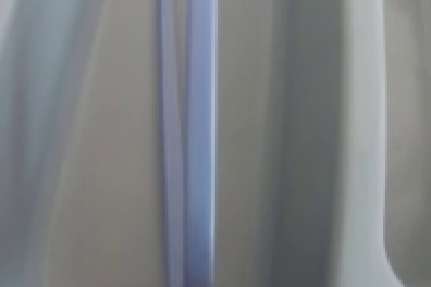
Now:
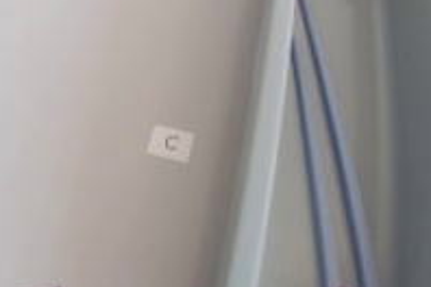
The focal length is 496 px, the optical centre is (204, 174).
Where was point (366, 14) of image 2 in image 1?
out of view
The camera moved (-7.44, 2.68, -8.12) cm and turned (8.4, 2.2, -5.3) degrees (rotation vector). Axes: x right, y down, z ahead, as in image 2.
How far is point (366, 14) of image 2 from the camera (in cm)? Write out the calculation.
Match in image 1: out of view, so can't triangulate
Depth by eye ≈ 27.5 cm
